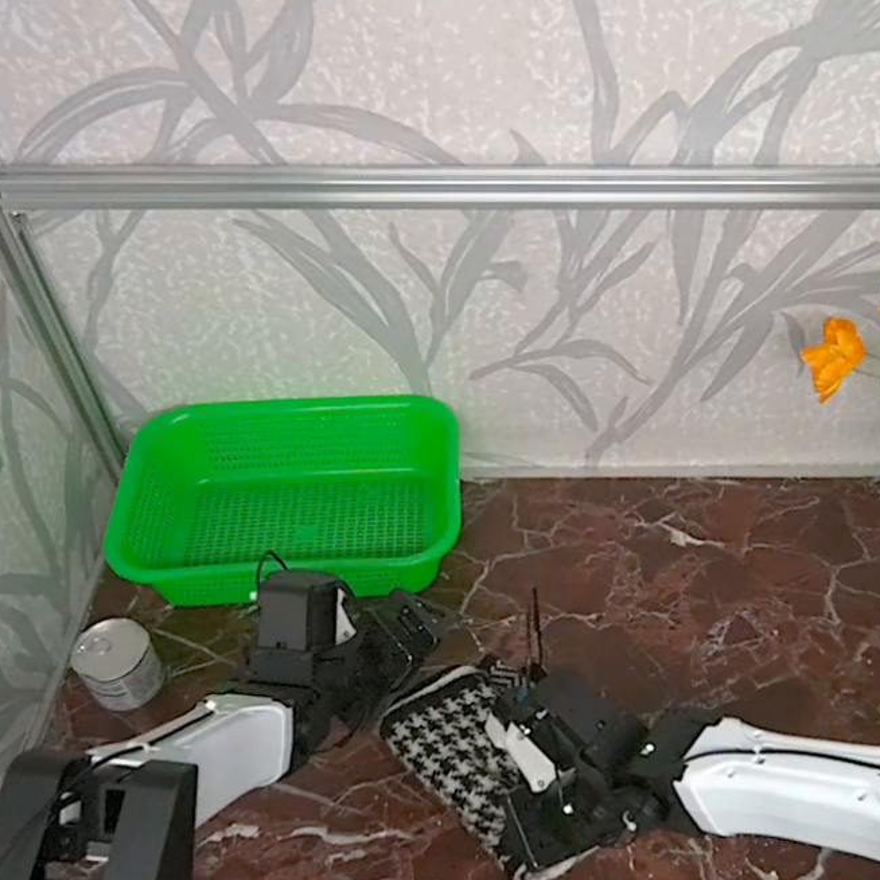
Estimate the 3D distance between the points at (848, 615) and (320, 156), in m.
0.73
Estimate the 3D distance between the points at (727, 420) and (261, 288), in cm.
56.5
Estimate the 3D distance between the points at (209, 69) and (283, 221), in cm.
15.6
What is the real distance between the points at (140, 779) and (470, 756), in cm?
42.4
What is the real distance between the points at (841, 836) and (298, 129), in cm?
79.1
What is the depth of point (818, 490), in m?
1.23
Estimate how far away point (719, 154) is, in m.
0.97
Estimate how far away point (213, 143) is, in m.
0.95
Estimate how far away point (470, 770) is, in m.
0.88
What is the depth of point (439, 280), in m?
1.07
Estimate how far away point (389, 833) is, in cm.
93.6
